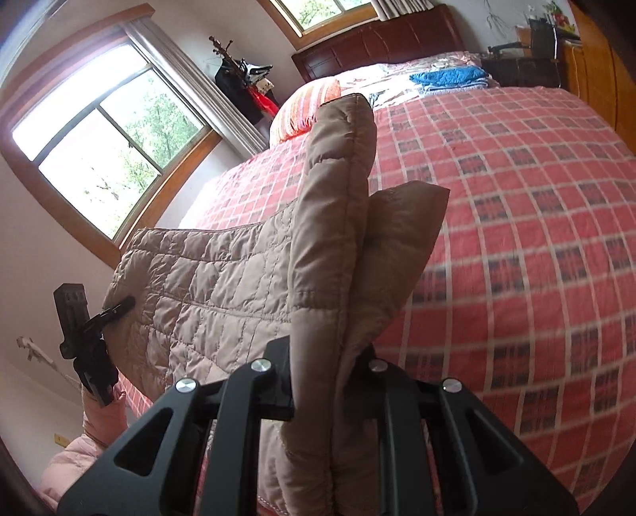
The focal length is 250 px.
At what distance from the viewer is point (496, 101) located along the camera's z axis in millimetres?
341

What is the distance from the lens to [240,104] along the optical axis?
1922 mm

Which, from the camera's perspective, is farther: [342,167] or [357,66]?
[357,66]

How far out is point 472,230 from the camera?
9.93 inches

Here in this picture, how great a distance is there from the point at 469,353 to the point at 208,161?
216.5cm

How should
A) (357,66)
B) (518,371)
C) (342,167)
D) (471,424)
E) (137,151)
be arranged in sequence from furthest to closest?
(357,66) → (137,151) → (518,371) → (342,167) → (471,424)

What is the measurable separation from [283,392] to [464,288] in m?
0.228

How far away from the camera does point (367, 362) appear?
85 millimetres

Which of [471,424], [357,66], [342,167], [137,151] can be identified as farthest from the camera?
[357,66]

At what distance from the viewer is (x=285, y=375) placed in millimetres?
78

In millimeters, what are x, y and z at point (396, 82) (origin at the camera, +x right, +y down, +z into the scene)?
(611, -1479, 1514)

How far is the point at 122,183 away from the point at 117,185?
0.047 m

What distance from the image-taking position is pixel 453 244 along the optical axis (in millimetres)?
259

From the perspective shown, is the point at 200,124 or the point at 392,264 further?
the point at 200,124

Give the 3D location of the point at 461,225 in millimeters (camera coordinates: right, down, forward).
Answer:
(172, -49, 263)

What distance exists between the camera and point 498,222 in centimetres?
23.6

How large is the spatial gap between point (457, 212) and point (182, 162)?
205.2 cm

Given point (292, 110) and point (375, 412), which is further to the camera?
point (292, 110)

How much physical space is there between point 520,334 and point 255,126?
2505mm

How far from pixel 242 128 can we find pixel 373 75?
4.263ft

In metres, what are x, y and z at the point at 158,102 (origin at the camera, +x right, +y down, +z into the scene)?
(-1.442, -1.446, 1.454)

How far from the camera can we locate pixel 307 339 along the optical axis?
0.080m

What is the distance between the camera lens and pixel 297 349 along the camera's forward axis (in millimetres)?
79
